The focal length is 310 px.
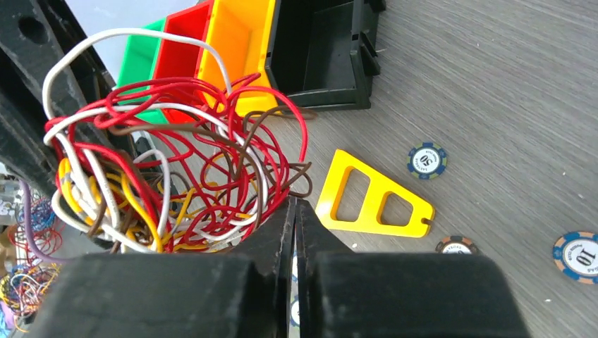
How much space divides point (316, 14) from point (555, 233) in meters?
0.39

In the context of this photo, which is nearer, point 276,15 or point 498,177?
point 498,177

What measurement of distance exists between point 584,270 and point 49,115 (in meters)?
0.36

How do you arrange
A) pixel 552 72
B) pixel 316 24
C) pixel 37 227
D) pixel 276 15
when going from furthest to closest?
pixel 37 227
pixel 316 24
pixel 276 15
pixel 552 72

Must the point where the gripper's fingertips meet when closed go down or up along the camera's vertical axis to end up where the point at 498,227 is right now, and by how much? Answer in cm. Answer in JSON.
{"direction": "down", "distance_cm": 3.6}

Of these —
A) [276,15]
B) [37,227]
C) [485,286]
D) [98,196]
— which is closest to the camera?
[485,286]

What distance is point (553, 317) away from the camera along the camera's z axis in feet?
0.10

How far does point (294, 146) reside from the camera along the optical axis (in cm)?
41.8

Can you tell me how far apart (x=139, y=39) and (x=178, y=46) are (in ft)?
0.36

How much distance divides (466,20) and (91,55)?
35.5 centimetres

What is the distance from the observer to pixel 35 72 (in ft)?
0.36

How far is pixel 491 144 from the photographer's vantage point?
29.4 cm

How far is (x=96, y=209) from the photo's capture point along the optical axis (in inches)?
4.30

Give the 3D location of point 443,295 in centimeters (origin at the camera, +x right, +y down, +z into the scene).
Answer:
(1.5, 1.3, 3.2)

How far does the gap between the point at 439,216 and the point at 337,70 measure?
0.22 metres

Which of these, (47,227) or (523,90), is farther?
(47,227)

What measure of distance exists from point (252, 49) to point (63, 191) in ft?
1.45

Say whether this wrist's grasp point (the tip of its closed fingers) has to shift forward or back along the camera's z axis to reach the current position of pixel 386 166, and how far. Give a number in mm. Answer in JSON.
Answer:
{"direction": "forward", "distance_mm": 195}

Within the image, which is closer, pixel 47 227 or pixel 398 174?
pixel 398 174

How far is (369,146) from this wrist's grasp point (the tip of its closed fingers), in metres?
0.23

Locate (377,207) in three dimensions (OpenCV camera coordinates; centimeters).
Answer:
(8.2, 4.0, 32.5)

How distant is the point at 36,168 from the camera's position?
11.3 cm

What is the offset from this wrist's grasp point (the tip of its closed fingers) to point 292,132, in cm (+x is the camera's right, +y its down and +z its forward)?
(-0.9, -7.0, 27.6)

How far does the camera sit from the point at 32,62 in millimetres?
108

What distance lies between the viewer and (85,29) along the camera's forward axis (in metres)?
0.62

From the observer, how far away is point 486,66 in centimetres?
31.0

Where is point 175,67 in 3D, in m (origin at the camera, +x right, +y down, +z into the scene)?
(-0.218, -0.178, 0.529)
